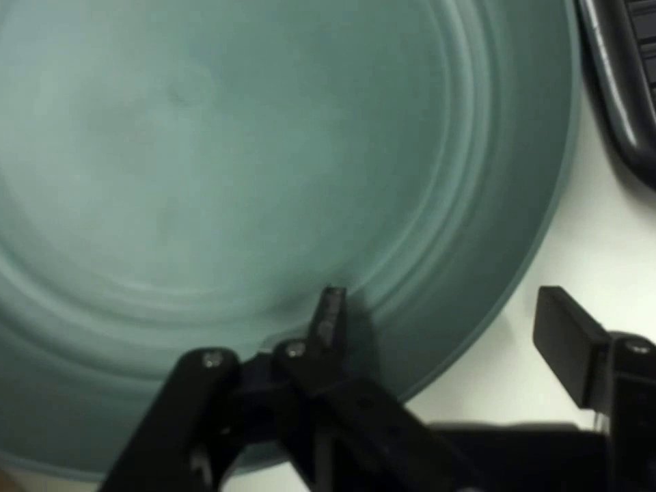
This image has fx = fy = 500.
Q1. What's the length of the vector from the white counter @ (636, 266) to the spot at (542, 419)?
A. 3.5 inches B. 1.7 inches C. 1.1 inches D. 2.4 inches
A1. D.

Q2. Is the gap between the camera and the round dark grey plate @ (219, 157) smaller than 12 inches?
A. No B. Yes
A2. B.

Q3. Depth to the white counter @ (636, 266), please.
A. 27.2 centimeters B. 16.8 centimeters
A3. B.

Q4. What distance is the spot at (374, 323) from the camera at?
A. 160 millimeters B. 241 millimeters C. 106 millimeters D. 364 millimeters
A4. A.

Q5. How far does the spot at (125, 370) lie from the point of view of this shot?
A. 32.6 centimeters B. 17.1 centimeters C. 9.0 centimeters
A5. B.

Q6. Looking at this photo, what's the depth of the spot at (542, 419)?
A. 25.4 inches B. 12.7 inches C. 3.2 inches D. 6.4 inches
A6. D.

